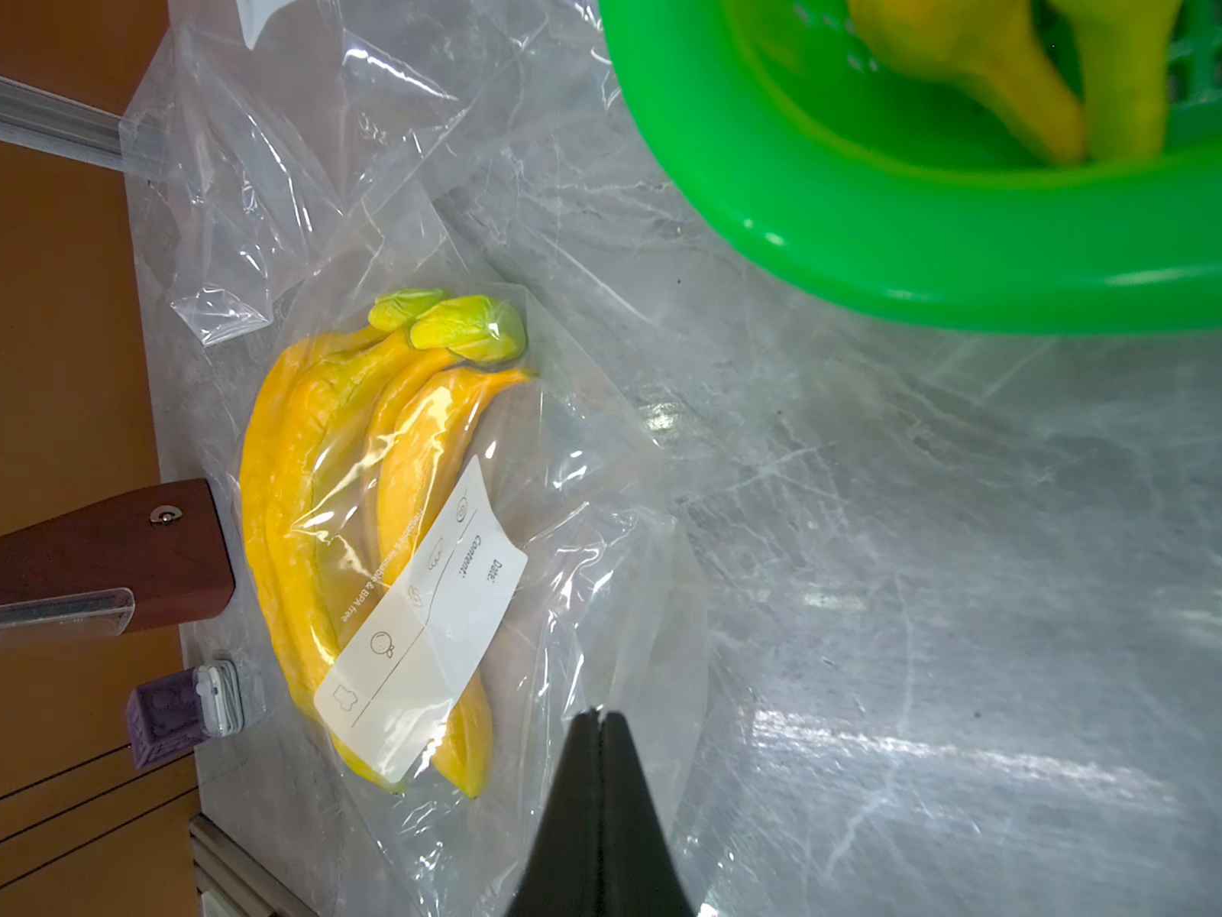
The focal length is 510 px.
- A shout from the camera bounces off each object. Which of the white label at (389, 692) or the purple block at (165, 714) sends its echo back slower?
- the purple block
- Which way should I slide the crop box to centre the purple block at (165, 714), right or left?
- left
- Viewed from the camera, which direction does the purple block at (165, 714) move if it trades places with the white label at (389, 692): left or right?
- right
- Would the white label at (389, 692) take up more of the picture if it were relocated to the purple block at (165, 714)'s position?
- no
